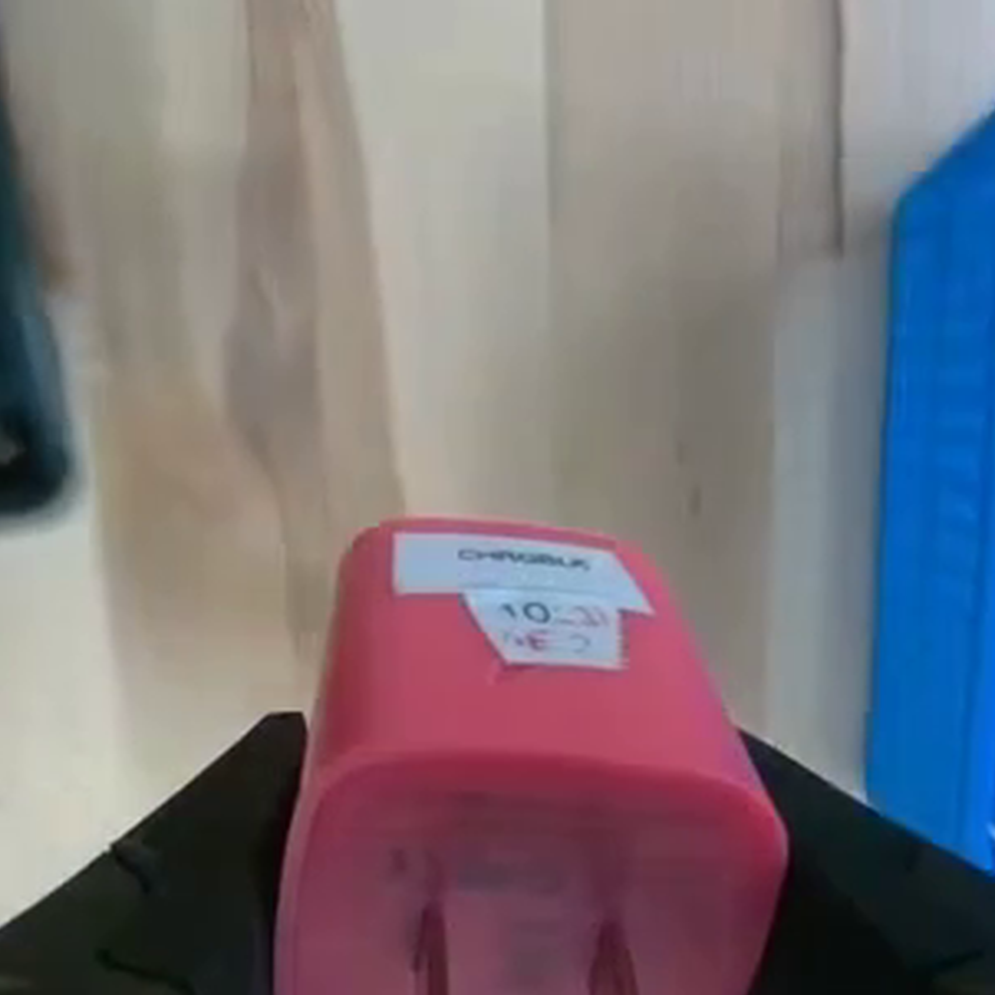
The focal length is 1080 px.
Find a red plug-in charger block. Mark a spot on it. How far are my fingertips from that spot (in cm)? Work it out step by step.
Where the fingertips would meet: at (504, 770), depth ≈ 10.9 cm
Red plug-in charger block: at (532, 871), depth ≈ 7.2 cm
Forward = object depth − fingertip depth = 7.2 − 10.9 = -3.7 cm
Right of the fingertips ≈ -0.2 cm
Down from the fingertips ≈ 0.0 cm
Distance = √(forward² + right² + down²) = √((-3.7)² + (-0.2)² + 0.0²) = 3.7 cm
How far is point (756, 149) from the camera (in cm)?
20.5
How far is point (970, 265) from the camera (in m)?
0.174
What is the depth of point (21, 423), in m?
0.201
